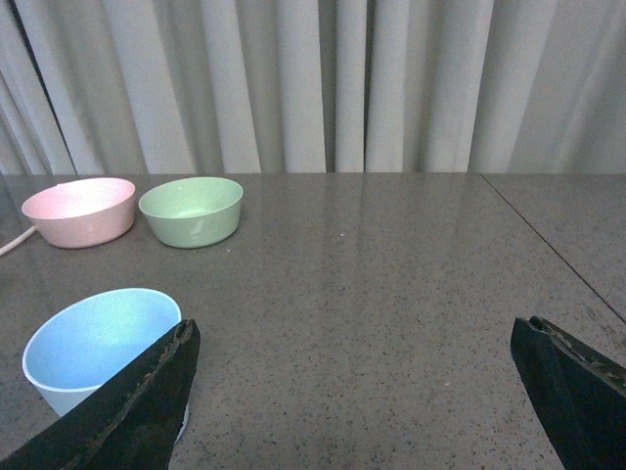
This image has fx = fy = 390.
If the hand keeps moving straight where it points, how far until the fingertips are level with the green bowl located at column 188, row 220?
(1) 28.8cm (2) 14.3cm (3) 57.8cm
1
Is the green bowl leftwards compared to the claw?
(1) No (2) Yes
2
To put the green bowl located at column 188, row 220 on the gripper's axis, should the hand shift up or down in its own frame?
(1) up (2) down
2
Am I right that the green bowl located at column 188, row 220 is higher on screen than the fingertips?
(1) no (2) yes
2
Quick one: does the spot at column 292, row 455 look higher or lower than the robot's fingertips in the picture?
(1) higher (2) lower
2
